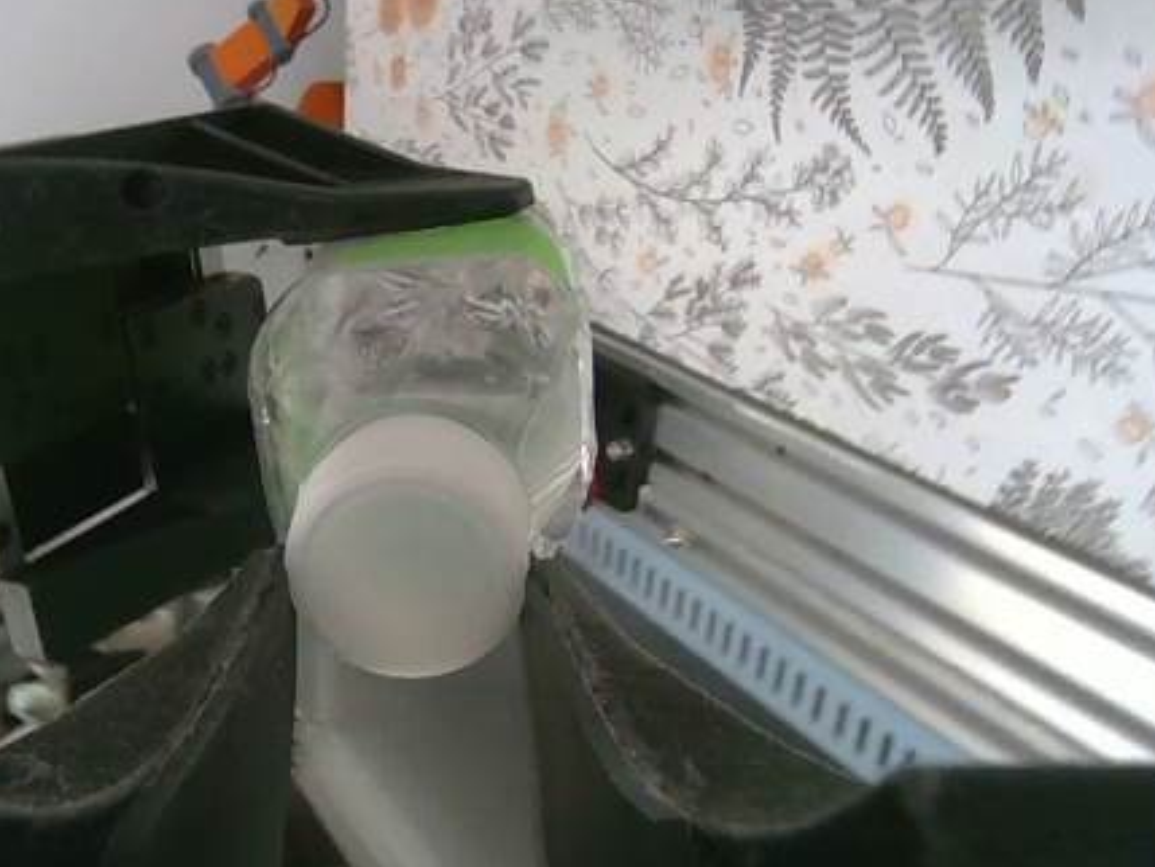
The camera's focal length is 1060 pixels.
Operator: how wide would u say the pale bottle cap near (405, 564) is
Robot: Approximately 0.032 m.
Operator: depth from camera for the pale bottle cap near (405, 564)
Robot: Approximately 0.139 m.
